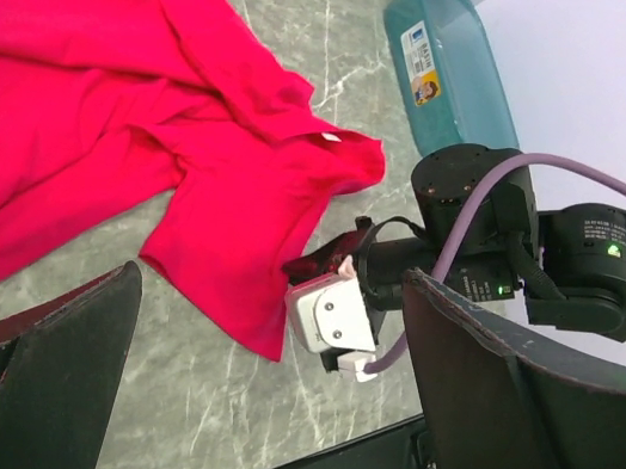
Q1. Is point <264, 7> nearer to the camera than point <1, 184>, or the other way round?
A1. point <1, 184>

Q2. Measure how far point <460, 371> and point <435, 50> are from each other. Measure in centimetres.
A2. 68.9 centimetres

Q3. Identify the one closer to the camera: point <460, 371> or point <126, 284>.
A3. point <460, 371>

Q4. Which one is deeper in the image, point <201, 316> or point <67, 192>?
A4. point <201, 316>

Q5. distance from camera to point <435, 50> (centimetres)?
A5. 70.0 centimetres

